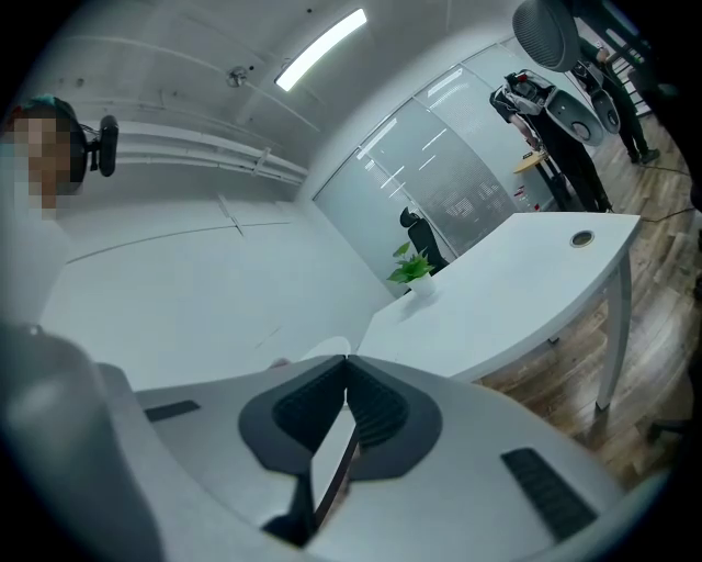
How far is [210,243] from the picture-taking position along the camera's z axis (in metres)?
1.19

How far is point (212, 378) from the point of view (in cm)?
71.0

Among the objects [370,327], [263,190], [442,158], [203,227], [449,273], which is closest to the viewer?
[449,273]

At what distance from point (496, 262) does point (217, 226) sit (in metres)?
2.03

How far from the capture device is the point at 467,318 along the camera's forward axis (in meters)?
0.36

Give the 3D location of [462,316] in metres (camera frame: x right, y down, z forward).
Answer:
(0.297, 0.103, 0.382)

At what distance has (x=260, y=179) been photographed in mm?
2419

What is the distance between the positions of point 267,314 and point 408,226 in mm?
1656

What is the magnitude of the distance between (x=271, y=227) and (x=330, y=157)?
145.9cm

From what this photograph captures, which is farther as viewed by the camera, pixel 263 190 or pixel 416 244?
pixel 263 190

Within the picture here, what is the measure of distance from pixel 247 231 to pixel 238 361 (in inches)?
51.55

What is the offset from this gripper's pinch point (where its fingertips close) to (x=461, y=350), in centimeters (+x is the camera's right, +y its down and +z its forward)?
(24.4, 10.3, 19.1)

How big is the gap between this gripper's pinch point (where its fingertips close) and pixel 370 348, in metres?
0.58

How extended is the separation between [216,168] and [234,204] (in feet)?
3.15

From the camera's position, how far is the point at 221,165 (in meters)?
1.33

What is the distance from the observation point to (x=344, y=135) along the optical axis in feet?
6.69

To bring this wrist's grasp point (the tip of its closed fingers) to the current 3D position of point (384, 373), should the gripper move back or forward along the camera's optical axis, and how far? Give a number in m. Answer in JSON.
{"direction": "back", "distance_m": 0.028}

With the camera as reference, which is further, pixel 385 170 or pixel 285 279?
pixel 385 170

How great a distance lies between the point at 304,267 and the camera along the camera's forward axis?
6.077 feet

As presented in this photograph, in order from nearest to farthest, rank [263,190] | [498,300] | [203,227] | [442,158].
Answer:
[498,300] → [203,227] → [442,158] → [263,190]

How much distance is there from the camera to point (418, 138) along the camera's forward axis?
173.3 cm

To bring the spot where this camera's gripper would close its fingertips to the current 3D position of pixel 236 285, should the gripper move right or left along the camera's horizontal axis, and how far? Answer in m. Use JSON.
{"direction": "left", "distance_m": 0.898}

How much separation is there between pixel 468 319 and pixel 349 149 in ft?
8.75

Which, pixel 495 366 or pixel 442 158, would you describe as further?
pixel 442 158

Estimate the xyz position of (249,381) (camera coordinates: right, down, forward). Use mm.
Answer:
(-47, 49, 63)

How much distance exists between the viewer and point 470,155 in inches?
61.52

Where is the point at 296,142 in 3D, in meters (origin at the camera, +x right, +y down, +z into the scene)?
(-0.917, -2.341, 2.313)
